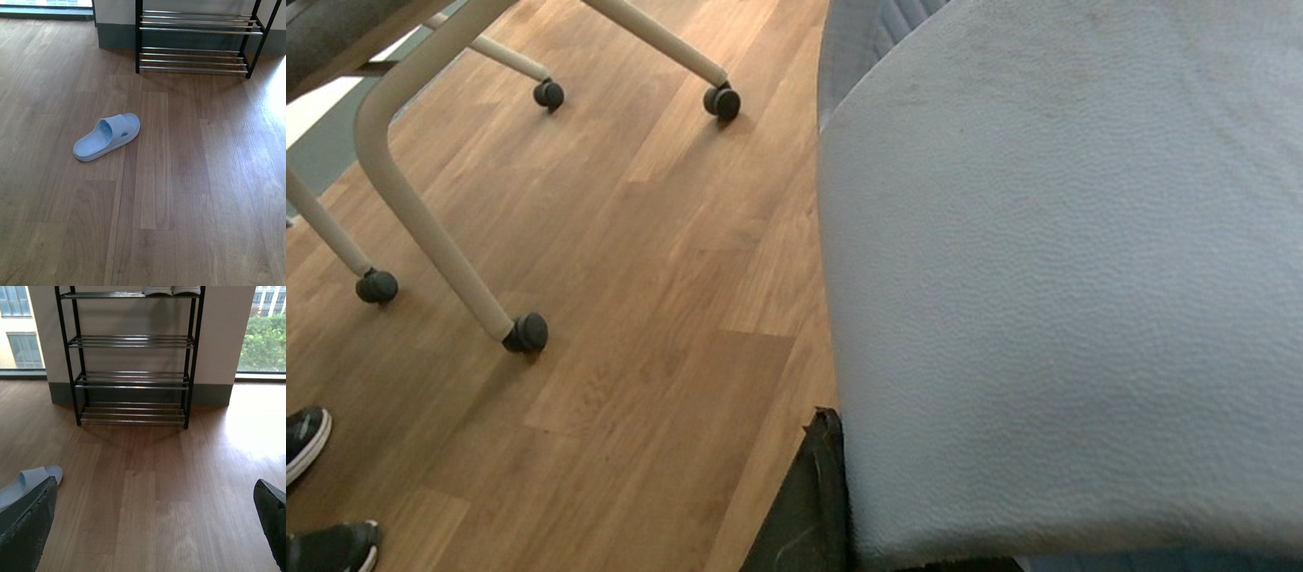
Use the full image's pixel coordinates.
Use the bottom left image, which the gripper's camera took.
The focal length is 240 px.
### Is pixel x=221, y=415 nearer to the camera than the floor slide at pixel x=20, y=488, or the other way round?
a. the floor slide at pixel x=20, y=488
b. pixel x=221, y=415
a

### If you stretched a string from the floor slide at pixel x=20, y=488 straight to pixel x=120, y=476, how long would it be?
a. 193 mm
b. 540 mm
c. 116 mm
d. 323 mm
d

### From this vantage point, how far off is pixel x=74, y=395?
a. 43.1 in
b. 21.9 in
a

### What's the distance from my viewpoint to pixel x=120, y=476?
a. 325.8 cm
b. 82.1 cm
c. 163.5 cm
b

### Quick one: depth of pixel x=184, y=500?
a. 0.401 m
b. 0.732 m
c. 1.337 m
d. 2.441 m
b

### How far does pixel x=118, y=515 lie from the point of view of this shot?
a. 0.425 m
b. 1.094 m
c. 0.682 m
c

